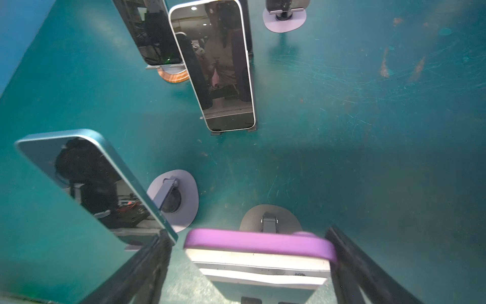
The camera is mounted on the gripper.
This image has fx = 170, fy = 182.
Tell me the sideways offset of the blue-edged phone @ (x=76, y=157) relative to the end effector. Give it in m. Roughly 0.118m left for the blue-edged phone @ (x=76, y=157).
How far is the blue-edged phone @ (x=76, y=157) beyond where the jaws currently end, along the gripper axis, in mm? Estimated 43mm.
